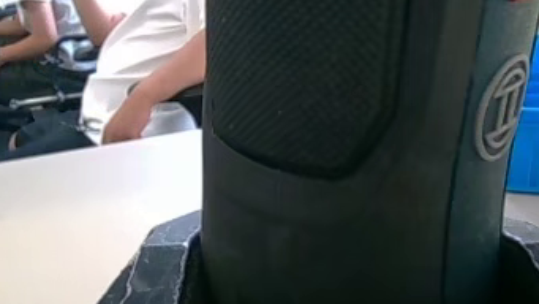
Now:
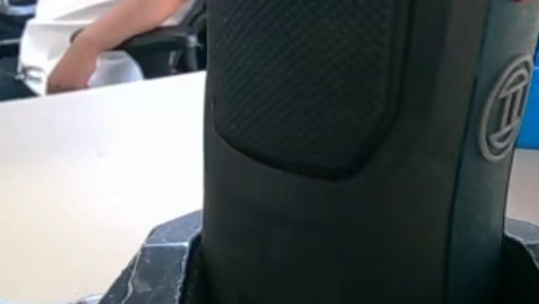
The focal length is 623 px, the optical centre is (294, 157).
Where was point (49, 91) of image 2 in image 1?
[105, 141]
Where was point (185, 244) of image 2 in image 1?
on the gripper
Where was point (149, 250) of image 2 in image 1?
on the gripper
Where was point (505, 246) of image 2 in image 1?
on the gripper
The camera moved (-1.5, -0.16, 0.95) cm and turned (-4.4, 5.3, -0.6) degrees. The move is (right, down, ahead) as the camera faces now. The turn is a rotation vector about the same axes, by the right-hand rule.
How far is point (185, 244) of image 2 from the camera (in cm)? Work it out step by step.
In image 1: it moves with the camera, so can't triangulate
Estimated depth: about 7.8 cm
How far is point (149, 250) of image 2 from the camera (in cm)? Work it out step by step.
In image 1: it moves with the camera, so can't triangulate
Estimated depth: about 7.7 cm
